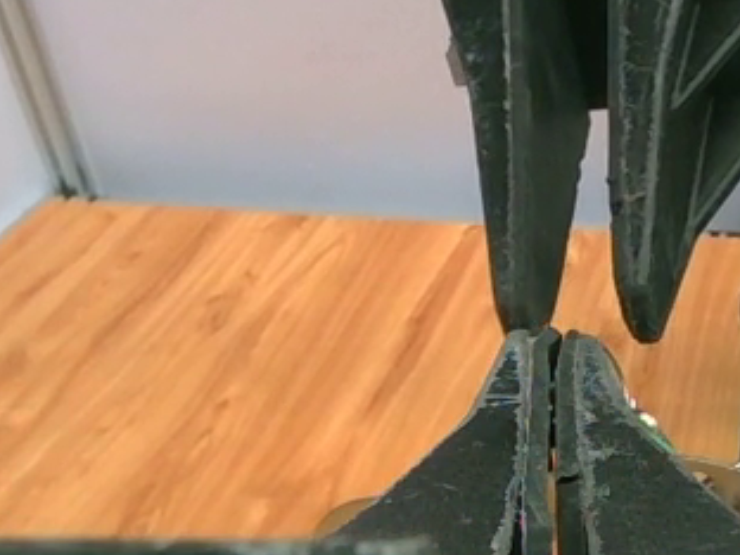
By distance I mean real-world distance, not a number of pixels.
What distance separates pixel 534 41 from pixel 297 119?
33.63 inches

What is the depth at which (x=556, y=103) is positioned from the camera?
7.19 inches

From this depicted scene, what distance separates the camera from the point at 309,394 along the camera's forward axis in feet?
2.502

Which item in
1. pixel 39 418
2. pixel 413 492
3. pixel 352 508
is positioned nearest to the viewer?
pixel 413 492

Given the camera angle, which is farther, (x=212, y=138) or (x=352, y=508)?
(x=212, y=138)

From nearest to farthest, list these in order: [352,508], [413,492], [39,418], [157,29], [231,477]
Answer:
[413,492] → [352,508] → [231,477] → [39,418] → [157,29]

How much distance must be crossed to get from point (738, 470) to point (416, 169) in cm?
48.7

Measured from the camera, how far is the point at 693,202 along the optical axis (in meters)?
0.172

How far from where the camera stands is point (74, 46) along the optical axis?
1.063m

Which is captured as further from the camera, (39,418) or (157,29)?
(157,29)

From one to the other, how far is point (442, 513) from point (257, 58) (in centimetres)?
94.2

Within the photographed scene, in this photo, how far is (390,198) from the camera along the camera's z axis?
1026 mm

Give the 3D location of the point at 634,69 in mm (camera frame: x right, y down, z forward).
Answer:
(41, -32, 155)

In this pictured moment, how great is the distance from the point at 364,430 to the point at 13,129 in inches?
22.09

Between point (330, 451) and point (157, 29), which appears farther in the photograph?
point (157, 29)

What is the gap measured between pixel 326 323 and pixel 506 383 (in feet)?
2.337

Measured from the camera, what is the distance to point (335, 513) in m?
0.659

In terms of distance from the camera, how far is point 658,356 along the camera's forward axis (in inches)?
28.62

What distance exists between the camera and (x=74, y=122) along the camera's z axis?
1120mm

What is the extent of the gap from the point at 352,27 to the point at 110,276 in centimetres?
30.5

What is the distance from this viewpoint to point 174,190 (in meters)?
1.126

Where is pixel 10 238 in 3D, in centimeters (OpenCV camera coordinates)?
(-33.1, -3.9, 104.5)

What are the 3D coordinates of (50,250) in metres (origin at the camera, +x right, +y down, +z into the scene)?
(-0.285, -0.027, 1.007)
